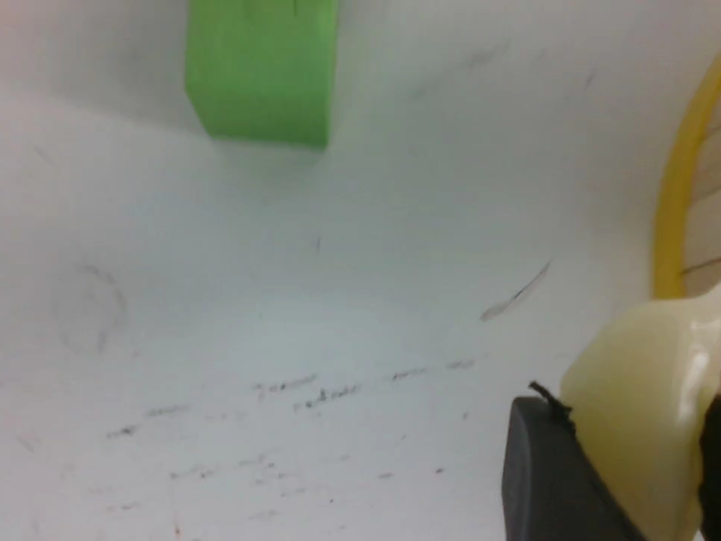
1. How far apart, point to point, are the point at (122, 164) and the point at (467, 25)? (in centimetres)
~10.7cm.
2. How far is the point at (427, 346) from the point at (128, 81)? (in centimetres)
~11.4cm.
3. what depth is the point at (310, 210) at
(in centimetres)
~19.4cm.
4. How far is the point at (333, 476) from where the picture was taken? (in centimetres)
~18.8cm.
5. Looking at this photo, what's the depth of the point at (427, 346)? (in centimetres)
~19.3cm.
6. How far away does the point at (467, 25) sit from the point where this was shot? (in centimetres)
~20.1cm.
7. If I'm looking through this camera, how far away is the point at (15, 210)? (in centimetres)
~18.9cm.
